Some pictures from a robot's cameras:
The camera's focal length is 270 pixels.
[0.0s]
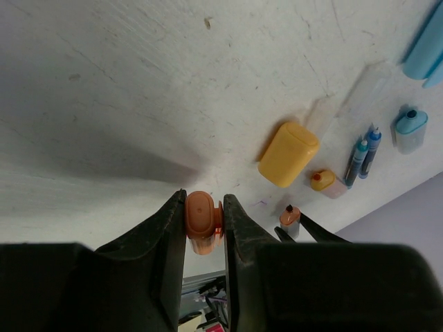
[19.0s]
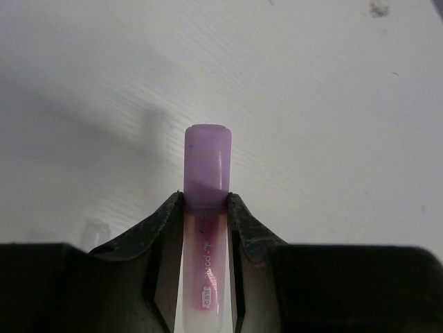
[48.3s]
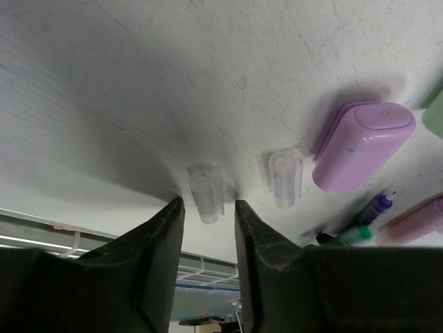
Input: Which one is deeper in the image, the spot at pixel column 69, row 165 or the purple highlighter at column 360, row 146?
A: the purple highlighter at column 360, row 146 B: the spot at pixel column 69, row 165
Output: B
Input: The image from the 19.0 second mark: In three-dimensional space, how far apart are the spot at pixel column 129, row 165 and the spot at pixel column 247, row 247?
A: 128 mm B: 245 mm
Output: A
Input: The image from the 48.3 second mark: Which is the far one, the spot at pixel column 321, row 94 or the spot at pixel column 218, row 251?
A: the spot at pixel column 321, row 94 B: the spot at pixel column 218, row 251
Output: B
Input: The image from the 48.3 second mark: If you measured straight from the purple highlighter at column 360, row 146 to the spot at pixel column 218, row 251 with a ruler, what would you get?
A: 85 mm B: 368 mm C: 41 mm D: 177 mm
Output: D
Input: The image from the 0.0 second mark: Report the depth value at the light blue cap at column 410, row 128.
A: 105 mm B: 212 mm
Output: B
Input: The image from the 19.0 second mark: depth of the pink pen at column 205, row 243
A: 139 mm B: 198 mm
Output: A
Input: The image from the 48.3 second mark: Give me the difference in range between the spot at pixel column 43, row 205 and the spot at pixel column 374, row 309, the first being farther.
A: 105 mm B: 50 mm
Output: A
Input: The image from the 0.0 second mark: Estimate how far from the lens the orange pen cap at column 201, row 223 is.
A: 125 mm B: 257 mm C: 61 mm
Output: A
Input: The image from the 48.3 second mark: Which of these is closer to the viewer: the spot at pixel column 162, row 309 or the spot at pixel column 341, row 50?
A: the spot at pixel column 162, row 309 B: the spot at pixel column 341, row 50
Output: B
